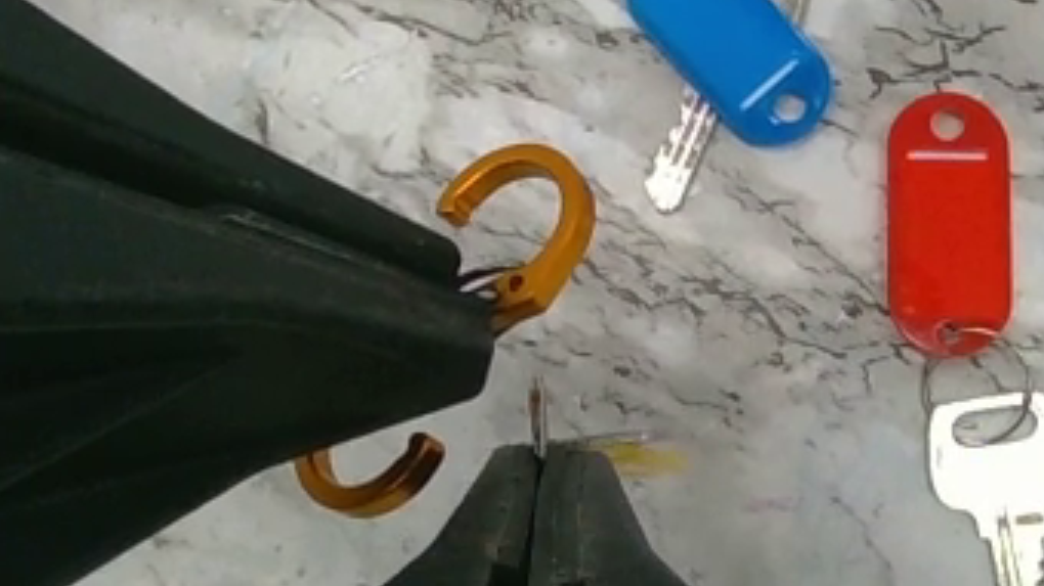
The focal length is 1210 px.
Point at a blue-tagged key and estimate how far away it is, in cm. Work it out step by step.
Position in the image: (695, 1)
Edges: (686, 77), (772, 2)
Size in pixels = √((772 - 686)² + (77 - 2)²) = 114 px
Real size ≈ 2.1 cm
Depth = focal length · real size / size in pixels = 1210 · 2.1 / 114 = 22.3 cm
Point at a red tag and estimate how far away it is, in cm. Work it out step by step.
Position in the image: (947, 145)
Edges: (950, 93), (950, 354)
Size in pixels = 354 - 93 = 261 px
Real size ≈ 4.8 cm
Depth = focal length · real size / size in pixels = 1210 · 4.8 / 261 = 22.3 cm
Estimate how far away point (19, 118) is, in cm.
9.5
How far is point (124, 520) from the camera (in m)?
0.12
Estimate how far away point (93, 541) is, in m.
0.12
